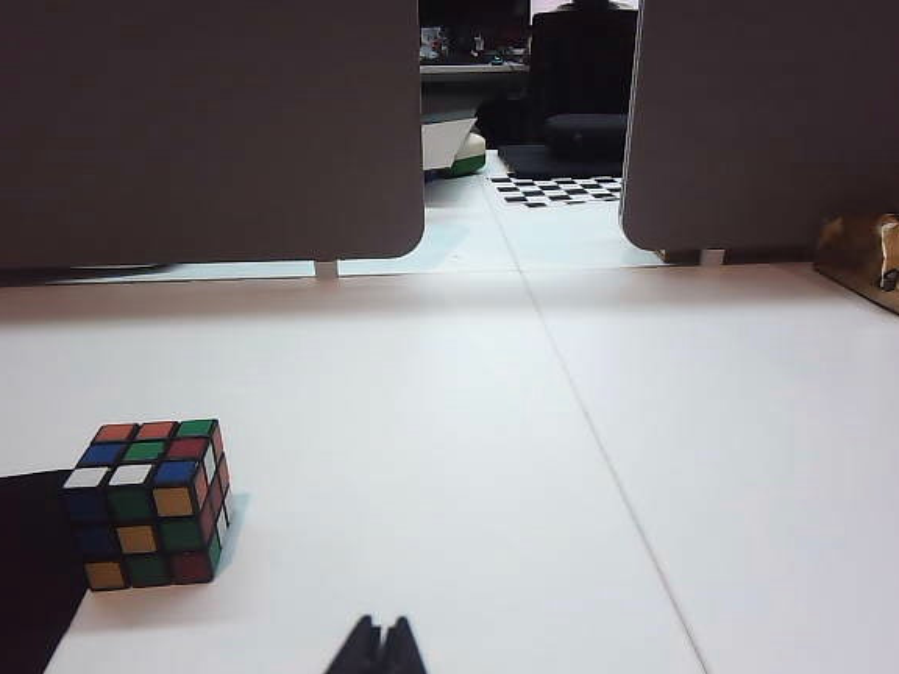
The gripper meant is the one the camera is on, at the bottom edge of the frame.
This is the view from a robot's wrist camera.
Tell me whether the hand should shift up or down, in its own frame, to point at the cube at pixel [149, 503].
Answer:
down
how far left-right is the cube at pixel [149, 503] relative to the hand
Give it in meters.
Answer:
left 0.129
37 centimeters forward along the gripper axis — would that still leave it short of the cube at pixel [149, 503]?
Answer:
Nope
